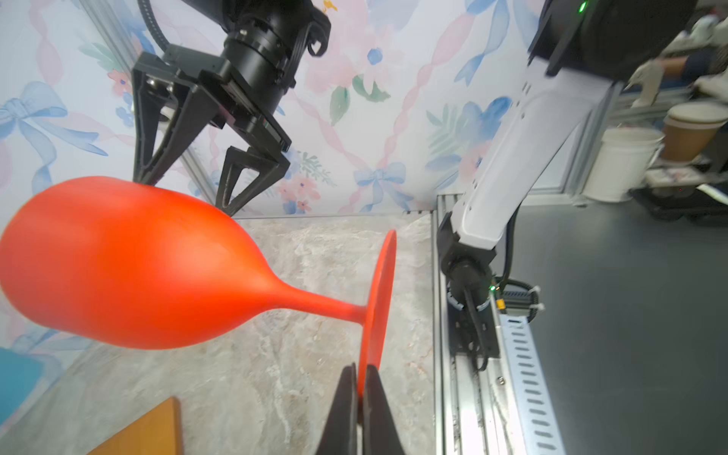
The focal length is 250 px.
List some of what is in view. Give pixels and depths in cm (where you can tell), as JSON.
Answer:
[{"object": "red glass", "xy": [130, 264]}, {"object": "table", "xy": [256, 386], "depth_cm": 41.4}]

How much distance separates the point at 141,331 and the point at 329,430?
0.315 feet

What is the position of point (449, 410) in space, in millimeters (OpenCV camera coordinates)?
(122, 221, 341)

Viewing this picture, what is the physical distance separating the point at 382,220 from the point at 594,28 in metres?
0.495

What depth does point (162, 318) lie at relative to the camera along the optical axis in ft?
0.351

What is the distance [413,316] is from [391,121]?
15.93 inches

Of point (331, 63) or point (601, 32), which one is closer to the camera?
point (601, 32)

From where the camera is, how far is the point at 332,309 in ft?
0.376

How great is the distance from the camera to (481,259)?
0.352 m

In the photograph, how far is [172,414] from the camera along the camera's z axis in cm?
38.6

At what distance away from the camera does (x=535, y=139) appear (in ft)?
0.824

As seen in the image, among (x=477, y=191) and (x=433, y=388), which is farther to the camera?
(x=433, y=388)

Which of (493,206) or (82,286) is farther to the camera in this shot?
(493,206)

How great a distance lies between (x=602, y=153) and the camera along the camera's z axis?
515 millimetres

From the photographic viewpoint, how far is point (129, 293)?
0.104 metres

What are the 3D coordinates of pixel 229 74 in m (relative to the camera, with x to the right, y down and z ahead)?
(-0.094, -0.110, 0.188)

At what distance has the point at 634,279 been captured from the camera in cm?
41.4

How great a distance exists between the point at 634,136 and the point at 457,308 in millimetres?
479
